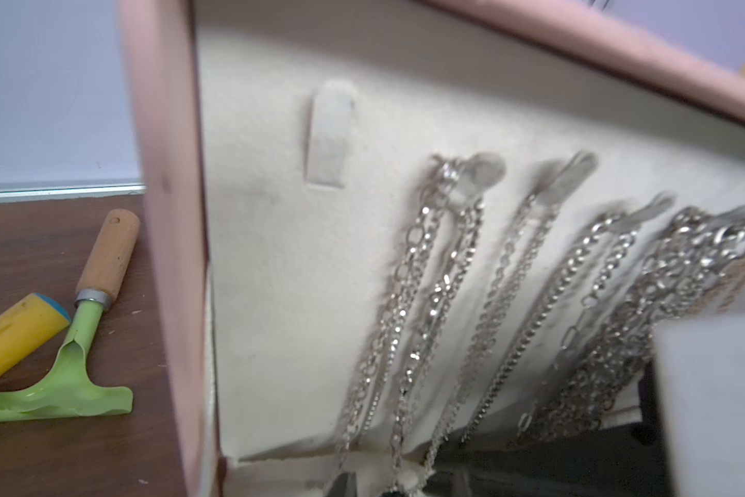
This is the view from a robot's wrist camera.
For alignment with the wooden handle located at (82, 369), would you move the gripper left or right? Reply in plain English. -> My answer: left.
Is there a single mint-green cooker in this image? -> No
